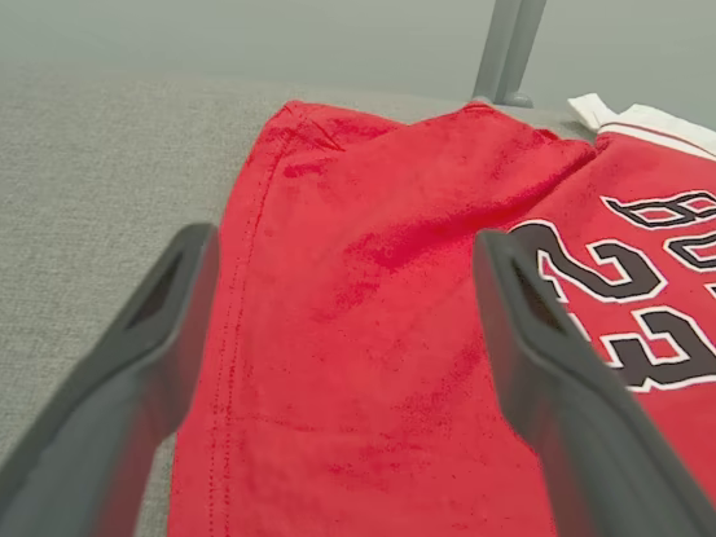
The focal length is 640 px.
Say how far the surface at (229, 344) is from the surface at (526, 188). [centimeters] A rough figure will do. ~17 cm
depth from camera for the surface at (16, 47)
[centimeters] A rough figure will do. ~68 cm
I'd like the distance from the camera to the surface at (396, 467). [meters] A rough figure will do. ~0.20 m
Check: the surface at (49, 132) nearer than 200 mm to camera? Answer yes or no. no
